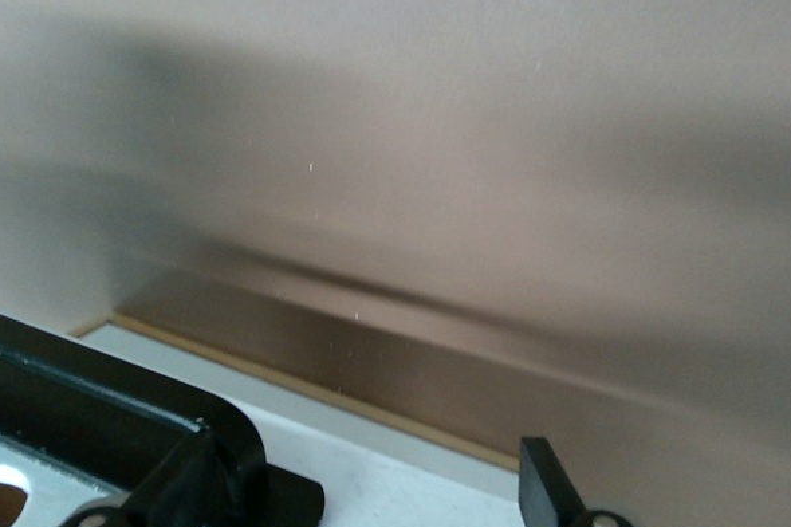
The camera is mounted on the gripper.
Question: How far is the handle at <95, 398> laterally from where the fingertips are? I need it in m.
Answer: 0.119 m to the left.

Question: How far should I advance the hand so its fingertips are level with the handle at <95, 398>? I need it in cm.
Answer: Roughly 5.3 cm.

